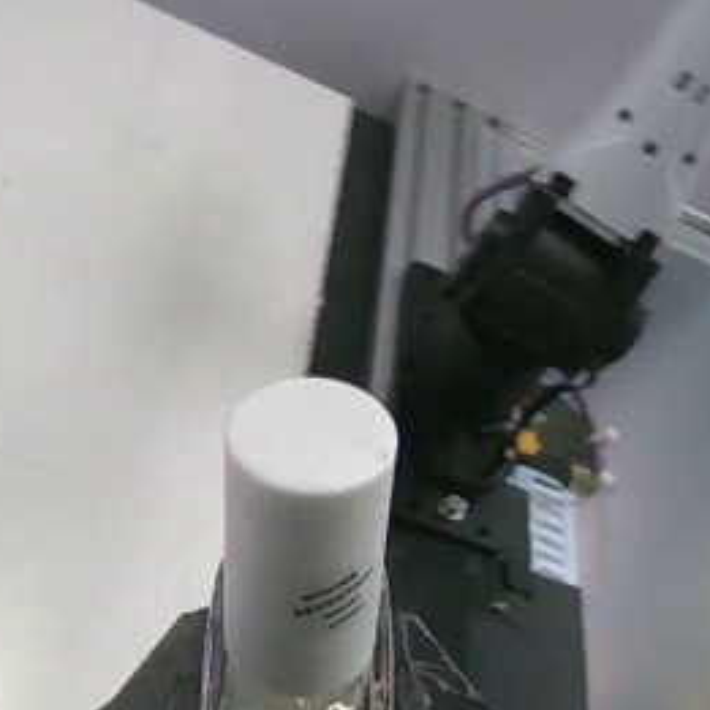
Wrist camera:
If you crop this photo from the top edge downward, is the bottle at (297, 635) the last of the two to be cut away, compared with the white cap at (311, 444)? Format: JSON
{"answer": "yes"}
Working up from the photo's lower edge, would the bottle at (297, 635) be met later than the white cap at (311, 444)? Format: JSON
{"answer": "no"}
